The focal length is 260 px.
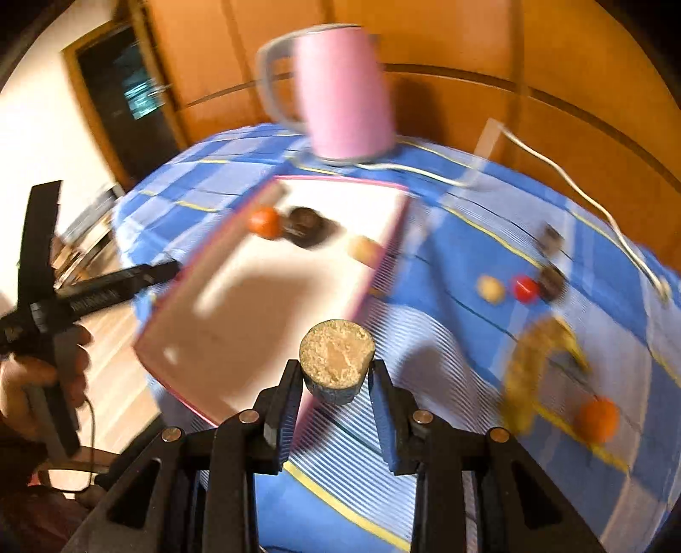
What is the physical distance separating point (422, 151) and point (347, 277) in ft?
1.01

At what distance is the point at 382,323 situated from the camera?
215 mm

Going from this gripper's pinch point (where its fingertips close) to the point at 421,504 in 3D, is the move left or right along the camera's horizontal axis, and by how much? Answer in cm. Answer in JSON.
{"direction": "right", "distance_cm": 2.0}

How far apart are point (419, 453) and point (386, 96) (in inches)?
17.44

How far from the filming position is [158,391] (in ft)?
0.69

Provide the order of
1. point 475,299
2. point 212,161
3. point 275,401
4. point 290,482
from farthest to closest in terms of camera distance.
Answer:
point 212,161 > point 475,299 > point 290,482 > point 275,401

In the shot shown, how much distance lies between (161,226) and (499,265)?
0.54 m

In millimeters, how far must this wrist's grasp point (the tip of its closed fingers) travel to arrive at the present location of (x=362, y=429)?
69

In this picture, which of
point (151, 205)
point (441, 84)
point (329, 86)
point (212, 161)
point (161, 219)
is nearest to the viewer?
point (329, 86)

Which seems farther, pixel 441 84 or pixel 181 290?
pixel 441 84

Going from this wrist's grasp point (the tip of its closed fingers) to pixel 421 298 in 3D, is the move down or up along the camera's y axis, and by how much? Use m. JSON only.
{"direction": "up", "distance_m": 0.036}

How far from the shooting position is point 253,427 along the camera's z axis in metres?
0.07

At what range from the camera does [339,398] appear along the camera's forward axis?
11.2 centimetres

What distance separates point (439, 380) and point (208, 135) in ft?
4.57

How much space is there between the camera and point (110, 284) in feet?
0.40

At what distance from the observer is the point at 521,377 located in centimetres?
14.6

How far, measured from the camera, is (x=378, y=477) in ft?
0.47

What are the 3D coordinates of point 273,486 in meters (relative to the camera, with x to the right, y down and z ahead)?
(-0.044, 0.135, 0.148)

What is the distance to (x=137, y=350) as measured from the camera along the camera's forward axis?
20.4 centimetres

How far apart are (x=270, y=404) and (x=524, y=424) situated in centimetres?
17.1

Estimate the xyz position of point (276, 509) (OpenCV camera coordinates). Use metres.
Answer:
(-0.042, 0.151, 0.137)

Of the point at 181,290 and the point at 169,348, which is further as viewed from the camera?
the point at 181,290

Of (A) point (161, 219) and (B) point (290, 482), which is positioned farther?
(A) point (161, 219)

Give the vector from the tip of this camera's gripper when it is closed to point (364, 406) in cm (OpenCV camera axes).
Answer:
(2.0, 4.2, 4.6)

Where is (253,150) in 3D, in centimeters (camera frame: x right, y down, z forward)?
(-19.6, -35.4, 53.7)

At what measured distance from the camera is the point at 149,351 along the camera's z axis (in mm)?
219

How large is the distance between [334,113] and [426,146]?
0.18m
